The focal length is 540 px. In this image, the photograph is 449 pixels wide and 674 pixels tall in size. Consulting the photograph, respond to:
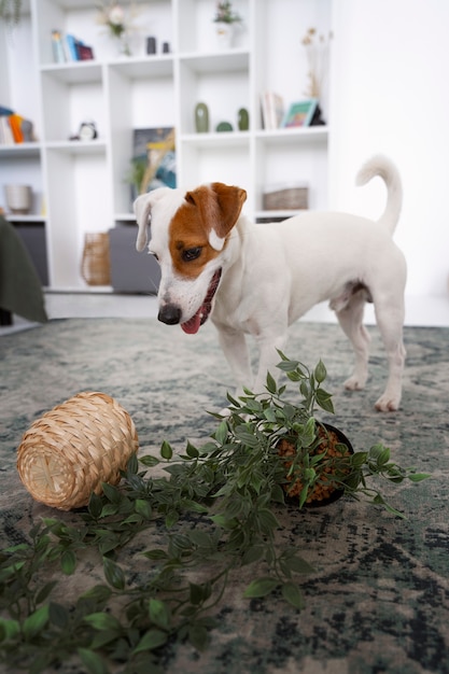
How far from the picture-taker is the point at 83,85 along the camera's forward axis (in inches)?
183

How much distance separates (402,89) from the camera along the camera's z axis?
420 cm

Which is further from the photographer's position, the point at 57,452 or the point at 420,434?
the point at 420,434

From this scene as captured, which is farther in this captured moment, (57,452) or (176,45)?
(176,45)

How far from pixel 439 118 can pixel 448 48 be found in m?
0.50

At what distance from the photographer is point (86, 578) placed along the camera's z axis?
76 cm

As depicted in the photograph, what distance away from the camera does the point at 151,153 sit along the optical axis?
4.41 m

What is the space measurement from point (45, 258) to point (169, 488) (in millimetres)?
3906

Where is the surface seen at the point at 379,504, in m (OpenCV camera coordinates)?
(0.27, 0.29, 0.93)

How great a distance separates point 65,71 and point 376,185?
265 cm

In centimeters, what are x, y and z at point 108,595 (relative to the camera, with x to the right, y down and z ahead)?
(-15, 33, 68)

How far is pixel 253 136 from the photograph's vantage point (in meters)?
4.00

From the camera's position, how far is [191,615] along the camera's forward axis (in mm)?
658

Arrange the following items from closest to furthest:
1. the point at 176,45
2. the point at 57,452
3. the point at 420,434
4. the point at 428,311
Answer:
1. the point at 57,452
2. the point at 420,434
3. the point at 428,311
4. the point at 176,45

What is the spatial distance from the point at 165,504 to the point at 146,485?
6cm

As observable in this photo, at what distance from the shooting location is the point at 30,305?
286 centimetres

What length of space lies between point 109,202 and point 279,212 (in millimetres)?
1574

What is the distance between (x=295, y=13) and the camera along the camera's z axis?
13.6 feet

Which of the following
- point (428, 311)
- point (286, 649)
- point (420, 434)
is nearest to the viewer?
point (286, 649)

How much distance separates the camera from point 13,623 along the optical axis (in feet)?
1.99

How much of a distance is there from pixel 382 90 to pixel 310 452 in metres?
4.07

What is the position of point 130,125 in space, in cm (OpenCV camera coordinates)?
(-80, -181, 461)

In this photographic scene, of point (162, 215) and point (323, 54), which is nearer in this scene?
point (162, 215)
